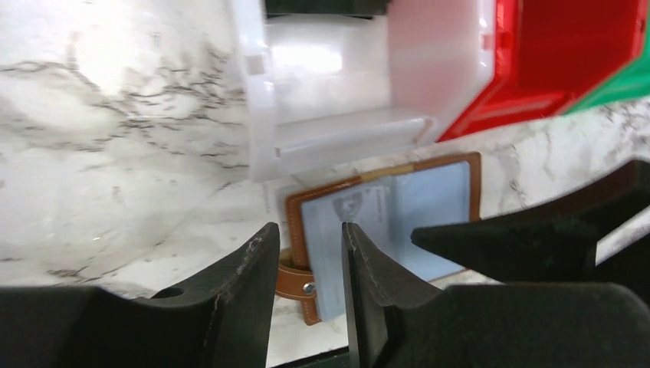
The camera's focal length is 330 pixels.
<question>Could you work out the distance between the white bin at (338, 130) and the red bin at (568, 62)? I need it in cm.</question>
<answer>18 cm</answer>
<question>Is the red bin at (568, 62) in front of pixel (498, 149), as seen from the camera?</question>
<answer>Yes</answer>
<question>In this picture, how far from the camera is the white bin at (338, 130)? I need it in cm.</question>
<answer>18 cm</answer>
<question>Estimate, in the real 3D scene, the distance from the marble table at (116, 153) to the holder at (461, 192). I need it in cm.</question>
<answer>24 cm</answer>
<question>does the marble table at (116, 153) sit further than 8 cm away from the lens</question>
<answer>Yes</answer>
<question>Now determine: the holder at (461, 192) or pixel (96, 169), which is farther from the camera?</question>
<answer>The holder at (461, 192)</answer>
